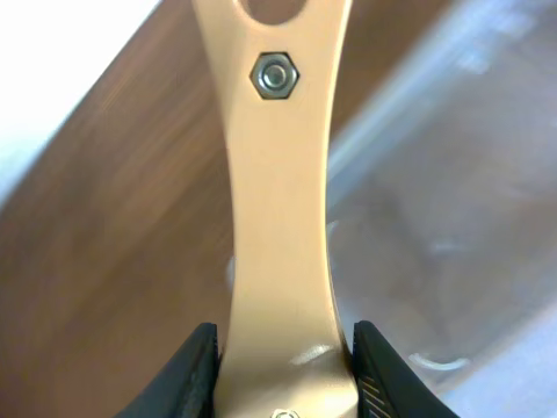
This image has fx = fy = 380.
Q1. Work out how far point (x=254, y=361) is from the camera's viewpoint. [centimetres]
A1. 8.2

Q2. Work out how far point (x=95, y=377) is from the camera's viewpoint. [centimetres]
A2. 38.8

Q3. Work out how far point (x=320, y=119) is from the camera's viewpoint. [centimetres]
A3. 7.5

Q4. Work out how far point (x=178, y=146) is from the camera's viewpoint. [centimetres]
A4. 35.3

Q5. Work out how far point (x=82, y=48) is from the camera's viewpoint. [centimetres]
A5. 34.5

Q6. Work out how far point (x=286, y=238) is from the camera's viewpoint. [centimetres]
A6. 7.7

